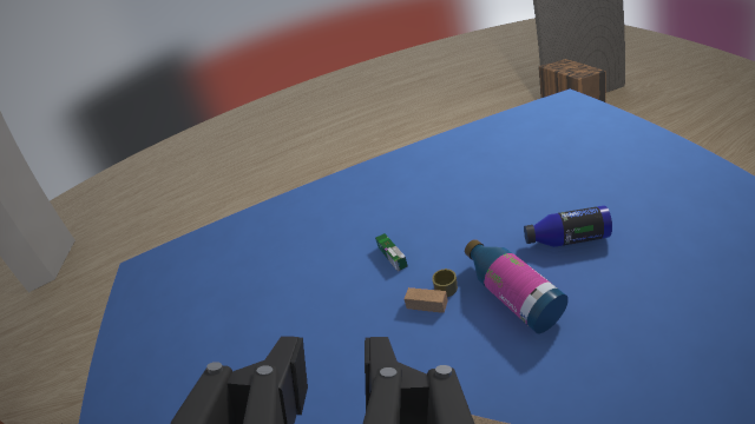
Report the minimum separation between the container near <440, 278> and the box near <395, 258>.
About 6.7 centimetres

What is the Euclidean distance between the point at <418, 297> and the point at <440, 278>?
About 5.8 centimetres

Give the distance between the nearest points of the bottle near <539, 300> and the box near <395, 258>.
About 9.8 centimetres

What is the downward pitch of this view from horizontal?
About 34 degrees

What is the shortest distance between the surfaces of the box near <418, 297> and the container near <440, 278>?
About 0.7 centimetres

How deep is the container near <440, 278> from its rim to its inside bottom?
About 2.2 centimetres

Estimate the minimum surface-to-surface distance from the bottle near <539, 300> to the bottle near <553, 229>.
About 4.8 centimetres

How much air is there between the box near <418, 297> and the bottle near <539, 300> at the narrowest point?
About 5.0 centimetres

